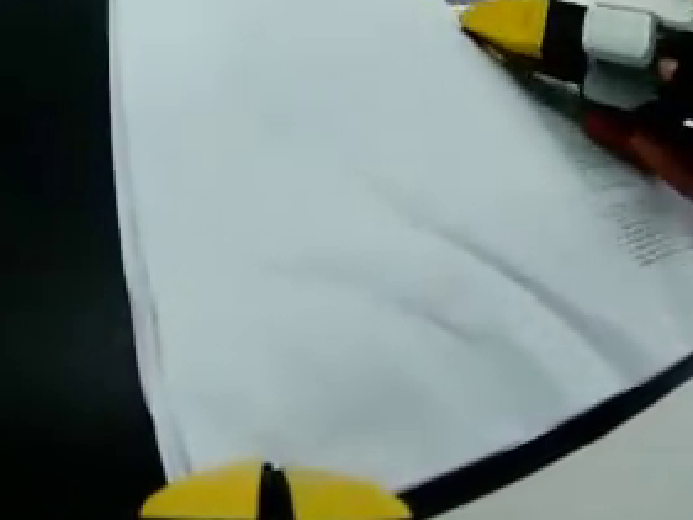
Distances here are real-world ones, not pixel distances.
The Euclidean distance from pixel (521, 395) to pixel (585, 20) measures 15.6 cm.
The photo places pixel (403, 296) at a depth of 15.8 cm.
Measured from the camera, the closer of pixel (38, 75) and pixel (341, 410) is pixel (341, 410).
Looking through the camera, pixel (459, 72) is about 23.6 cm away.
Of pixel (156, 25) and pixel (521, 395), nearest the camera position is pixel (521, 395).
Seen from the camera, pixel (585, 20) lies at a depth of 19.0 cm.
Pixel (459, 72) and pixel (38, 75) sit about 19.3 cm from each other.
